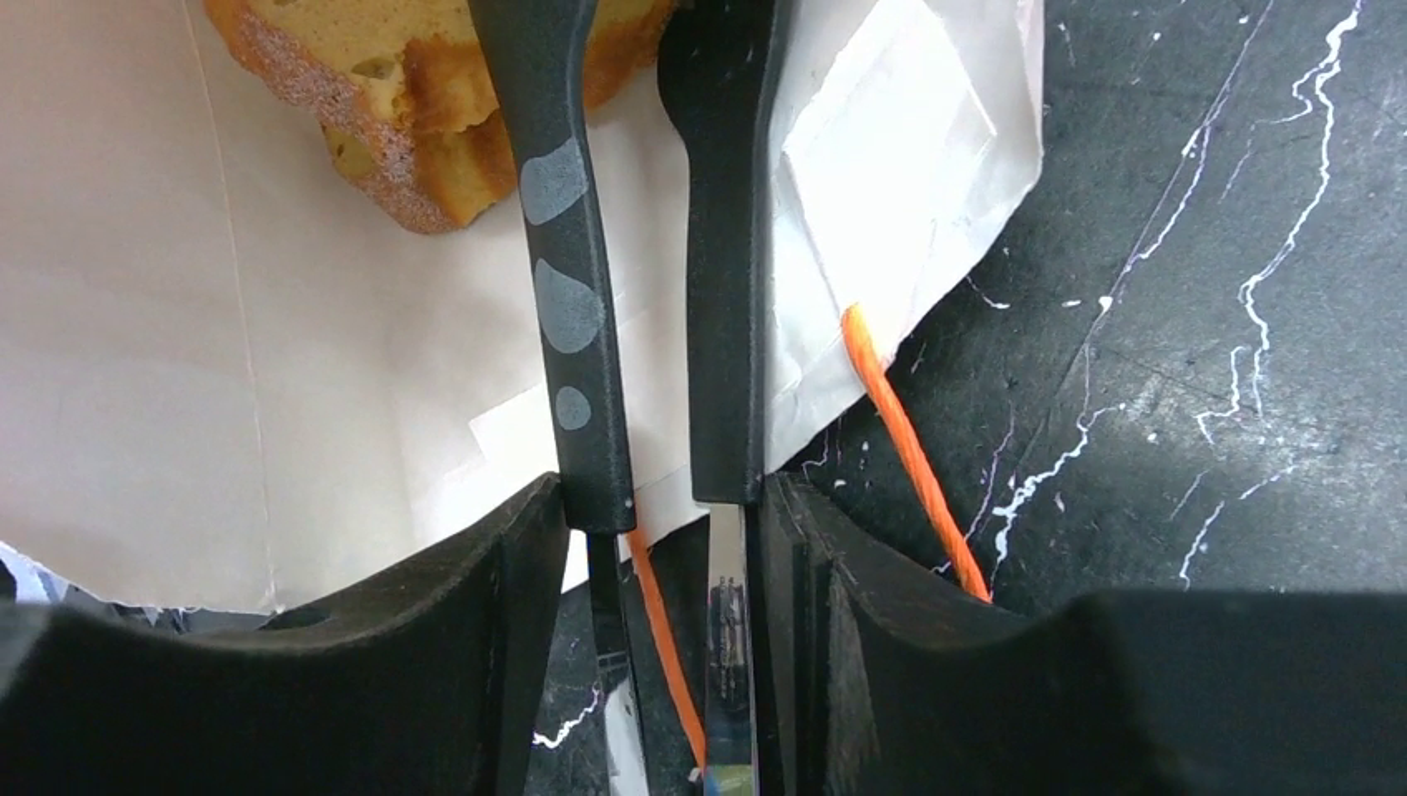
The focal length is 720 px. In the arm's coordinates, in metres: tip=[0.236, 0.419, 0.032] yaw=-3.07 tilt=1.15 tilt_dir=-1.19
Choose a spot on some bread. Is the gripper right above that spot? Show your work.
Bread: pixel (374, 62)
Going straight down, the gripper lands at: (664, 488)
Error right in the image: about -0.038 m
Error up in the image: about 0.085 m
Image right, in the arm's axes = (cos(yaw), sin(yaw)) = (cos(-3.07), sin(-3.07)) = (-0.997, -0.072)
Image up, in the arm's axes = (-sin(yaw), cos(yaw)) = (0.072, -0.997)
Move = error right * image right + error up * image up = -0.038 * (-0.997, -0.072) + 0.085 * (0.072, -0.997) = (0.044, -0.082) m
New position = tip + move = (0.236, 0.419) + (0.044, -0.082) = (0.280, 0.337) m
Length of the move = sqrt(0.044^2 + (-0.082)^2) = 0.093 m
Lined up (within 0.02 m)? 0.093 >= 0.02, so no
